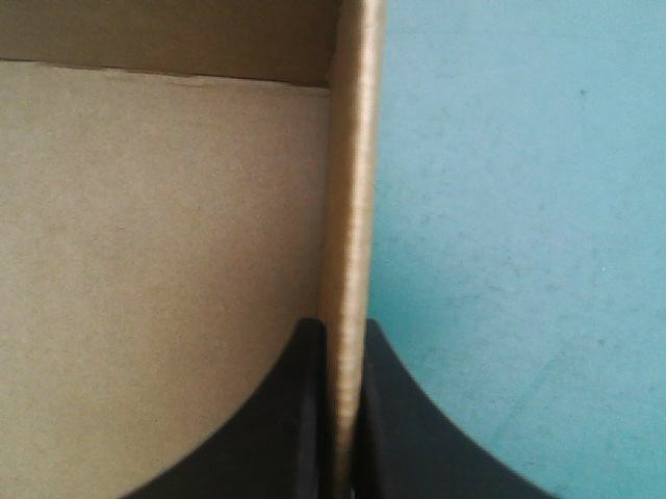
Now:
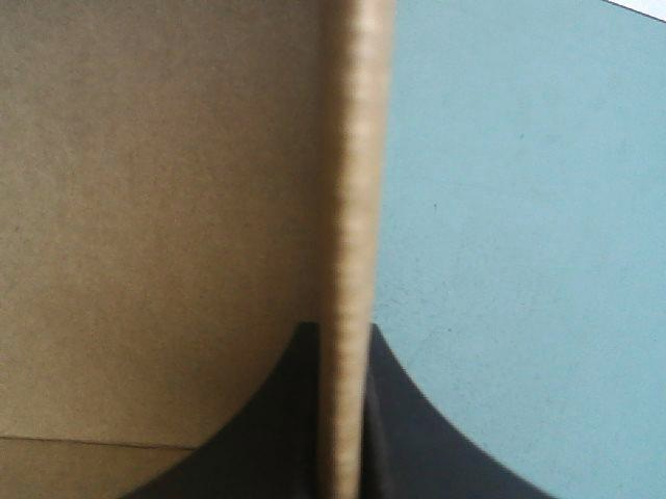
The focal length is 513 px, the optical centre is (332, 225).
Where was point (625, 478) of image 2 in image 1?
out of view
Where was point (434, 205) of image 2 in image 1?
[596, 49]
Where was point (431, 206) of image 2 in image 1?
[588, 52]
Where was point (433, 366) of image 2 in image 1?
[571, 400]
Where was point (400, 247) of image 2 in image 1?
[511, 153]
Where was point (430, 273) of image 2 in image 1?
[576, 209]
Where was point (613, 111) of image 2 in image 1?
out of view
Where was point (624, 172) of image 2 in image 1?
out of view
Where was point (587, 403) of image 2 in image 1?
out of view
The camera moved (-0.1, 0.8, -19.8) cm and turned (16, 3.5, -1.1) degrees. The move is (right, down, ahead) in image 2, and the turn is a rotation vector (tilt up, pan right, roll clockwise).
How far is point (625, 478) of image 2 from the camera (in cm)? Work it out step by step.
In image 1: out of view, so can't triangulate
Estimated depth ≈ 34.2 cm
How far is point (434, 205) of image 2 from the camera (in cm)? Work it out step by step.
In image 1: (596, 49)
Lens distortion: small
Without the rotation = (596, 49) rotated by (-16, -3.5, 1.1) degrees = (547, 206)
Parallax in x = 547 - 434 = 113 px
Pixels from centre = 547 - 332 = 215 px
Depth = (focal length * move right - pixels from centre * move ahead) / parallax = (513 * (-0.1) - 215 * (-19.8)) / 113 = (-51.3 - (-4257)) / 113 = 4205.7 / 113 = 37.2 cm
